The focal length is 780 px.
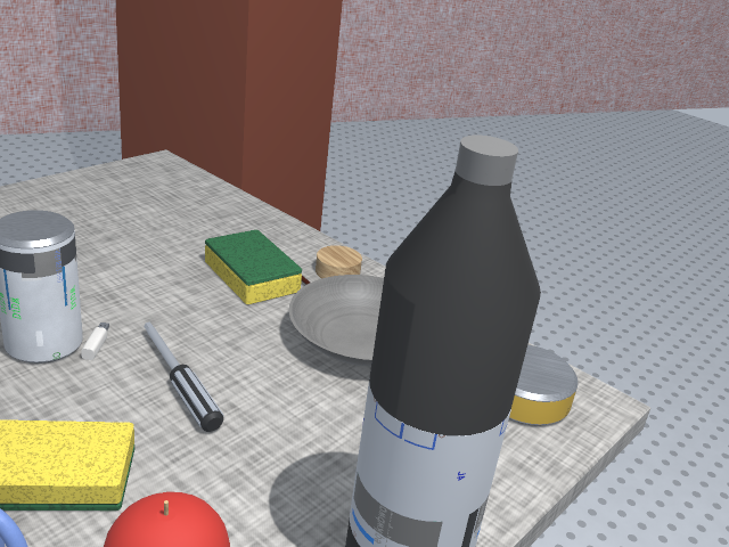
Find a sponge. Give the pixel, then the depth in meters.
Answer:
(253, 266), 0.832 meters

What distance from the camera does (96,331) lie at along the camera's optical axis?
72.9 centimetres

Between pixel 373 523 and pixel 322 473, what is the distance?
0.134 meters

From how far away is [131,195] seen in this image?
101.6cm

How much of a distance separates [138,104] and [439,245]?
1.662m

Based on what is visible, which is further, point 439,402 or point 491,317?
point 439,402

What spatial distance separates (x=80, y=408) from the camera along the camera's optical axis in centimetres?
65.4

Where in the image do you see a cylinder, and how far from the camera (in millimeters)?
(337, 261), 880 millimeters

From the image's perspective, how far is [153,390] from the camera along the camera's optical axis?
68.4 cm

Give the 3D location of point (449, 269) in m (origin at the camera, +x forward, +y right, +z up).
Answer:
(0.401, 0.044, 0.002)

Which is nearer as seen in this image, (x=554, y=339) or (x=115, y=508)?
(x=115, y=508)

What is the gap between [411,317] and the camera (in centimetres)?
41.2

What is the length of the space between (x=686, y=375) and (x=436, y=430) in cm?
205.6

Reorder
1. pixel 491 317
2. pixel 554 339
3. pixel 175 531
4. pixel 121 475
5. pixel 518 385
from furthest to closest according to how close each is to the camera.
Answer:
1. pixel 554 339
2. pixel 518 385
3. pixel 121 475
4. pixel 175 531
5. pixel 491 317

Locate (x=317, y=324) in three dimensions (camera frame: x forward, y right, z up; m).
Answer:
(0.789, -0.047, -0.051)

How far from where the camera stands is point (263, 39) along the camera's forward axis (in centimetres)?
160.7

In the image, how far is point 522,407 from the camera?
0.687 meters

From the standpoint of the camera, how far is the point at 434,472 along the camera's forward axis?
0.451 meters

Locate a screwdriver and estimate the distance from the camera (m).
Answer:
(189,388), 0.661 m

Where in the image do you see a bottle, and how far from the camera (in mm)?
(445, 361), 414 mm

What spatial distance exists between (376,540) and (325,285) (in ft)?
1.195
